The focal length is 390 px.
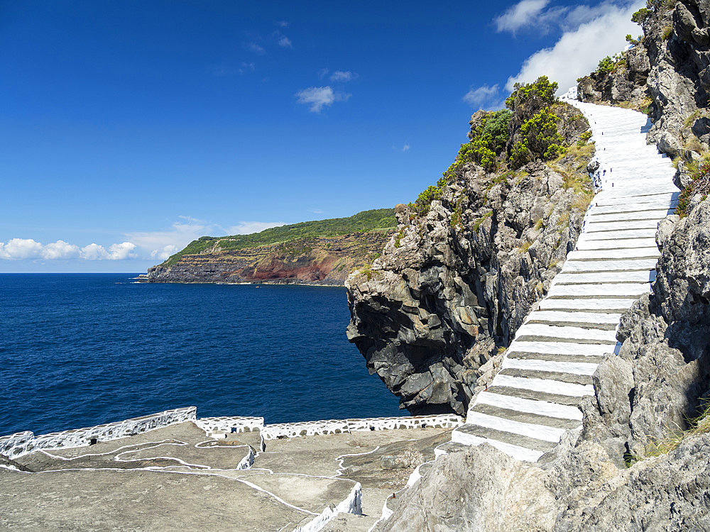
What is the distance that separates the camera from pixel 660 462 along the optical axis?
2596 millimetres

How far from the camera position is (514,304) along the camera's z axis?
56.3ft

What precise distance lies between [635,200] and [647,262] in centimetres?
412

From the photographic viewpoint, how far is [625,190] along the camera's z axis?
41.7 feet

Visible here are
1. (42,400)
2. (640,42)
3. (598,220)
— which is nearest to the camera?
(598,220)

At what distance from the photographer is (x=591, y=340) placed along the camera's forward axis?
731cm

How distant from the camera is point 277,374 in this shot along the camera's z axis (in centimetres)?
4647

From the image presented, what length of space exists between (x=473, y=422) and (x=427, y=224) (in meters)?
26.5

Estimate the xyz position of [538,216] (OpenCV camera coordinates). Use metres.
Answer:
(8.29, -2.23, 17.67)

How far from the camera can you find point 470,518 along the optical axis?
350cm

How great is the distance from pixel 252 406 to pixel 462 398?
64.7 feet

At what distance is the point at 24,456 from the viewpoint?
51.5ft

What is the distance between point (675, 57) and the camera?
1541 centimetres

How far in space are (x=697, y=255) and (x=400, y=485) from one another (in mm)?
14023

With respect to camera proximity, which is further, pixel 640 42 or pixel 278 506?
pixel 640 42

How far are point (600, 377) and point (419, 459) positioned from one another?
13534mm

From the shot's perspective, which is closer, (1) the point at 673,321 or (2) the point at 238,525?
(1) the point at 673,321

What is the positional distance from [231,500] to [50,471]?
23.9ft

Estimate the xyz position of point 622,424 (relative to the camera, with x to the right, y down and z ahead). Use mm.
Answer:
(2981, 1769, 4363)

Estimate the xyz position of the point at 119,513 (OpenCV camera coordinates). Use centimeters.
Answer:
(-573, 604, 952)

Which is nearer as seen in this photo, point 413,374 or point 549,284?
point 549,284

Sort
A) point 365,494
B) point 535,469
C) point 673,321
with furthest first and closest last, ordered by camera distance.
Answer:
point 365,494 → point 673,321 → point 535,469

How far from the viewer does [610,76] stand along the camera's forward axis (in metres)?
31.3
